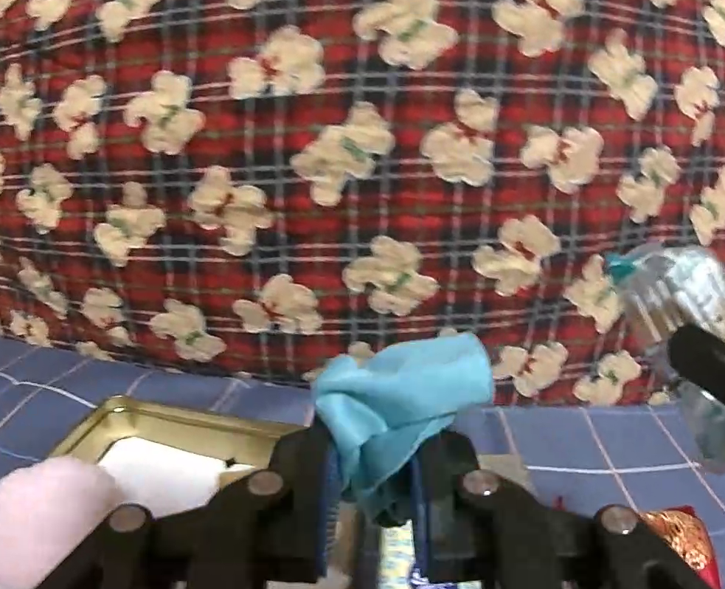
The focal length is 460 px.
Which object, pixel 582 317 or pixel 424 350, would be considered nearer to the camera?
pixel 424 350

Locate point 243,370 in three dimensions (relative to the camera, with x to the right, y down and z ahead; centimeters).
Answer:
(-11.6, 7.4, 42.7)

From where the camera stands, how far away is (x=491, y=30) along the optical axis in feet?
0.982

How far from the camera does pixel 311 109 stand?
1.074 feet

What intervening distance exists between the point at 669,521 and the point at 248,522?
0.938 ft

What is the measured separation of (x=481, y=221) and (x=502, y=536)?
322 mm

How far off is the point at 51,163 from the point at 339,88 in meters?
0.287

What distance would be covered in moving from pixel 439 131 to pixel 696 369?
0.266 metres

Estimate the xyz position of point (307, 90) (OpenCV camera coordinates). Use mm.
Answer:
(-44, -157, 322)

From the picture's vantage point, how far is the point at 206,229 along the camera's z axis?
0.369 meters

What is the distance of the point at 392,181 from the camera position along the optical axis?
1.147 ft

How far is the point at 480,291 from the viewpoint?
386 mm

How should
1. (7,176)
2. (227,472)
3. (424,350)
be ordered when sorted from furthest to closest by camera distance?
(7,176)
(227,472)
(424,350)

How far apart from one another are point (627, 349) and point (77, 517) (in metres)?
0.479

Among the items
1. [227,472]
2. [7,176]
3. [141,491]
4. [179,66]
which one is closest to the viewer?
[141,491]

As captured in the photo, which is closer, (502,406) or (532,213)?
(532,213)

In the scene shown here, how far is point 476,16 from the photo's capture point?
296 mm

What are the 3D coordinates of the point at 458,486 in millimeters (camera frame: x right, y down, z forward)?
(18, 36, 79)

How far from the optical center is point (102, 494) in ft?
0.558

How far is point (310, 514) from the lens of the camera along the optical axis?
0.249ft

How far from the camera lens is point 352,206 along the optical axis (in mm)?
358

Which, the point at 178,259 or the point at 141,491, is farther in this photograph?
the point at 178,259

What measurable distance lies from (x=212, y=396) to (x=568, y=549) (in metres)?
0.385
